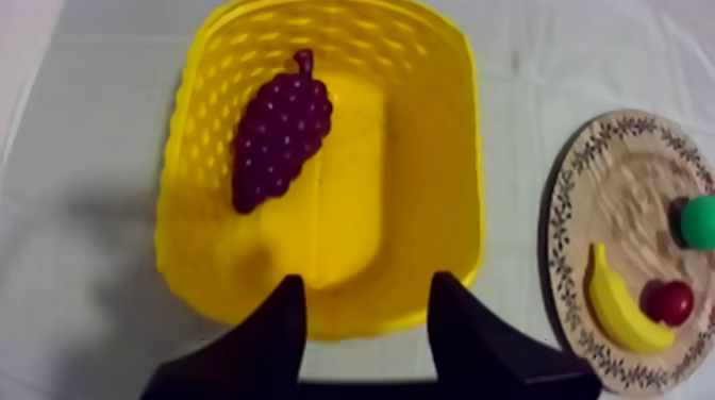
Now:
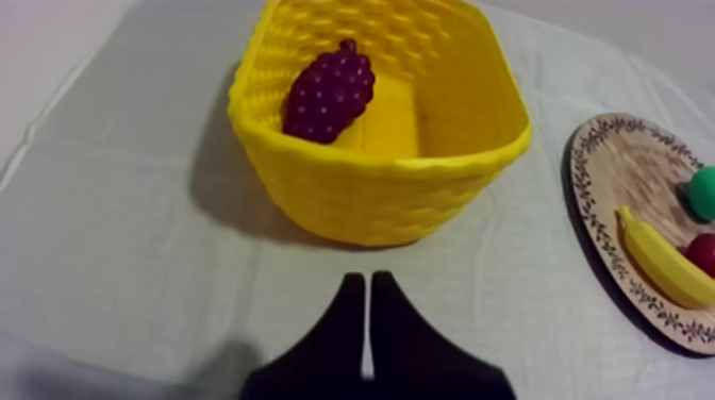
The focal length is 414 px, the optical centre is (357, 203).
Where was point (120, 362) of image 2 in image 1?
out of view
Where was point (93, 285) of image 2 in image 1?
[92, 345]
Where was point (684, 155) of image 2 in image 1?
[692, 163]
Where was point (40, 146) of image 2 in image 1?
[11, 194]
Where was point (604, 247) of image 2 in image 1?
[564, 296]
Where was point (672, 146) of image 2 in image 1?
[682, 151]
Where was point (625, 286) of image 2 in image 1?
[572, 338]
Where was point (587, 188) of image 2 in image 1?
[565, 224]
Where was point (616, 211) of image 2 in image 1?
[592, 246]
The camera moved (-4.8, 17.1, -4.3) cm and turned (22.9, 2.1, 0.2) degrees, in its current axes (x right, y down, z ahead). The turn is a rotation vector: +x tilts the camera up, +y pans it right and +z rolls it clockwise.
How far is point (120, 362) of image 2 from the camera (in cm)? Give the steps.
In image 1: out of view, so can't triangulate
Estimated depth ≈ 23.2 cm
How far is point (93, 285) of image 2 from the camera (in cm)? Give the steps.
In image 1: (92, 345)
Lens distortion: too large to triangulate
Estimated depth ≈ 26.0 cm
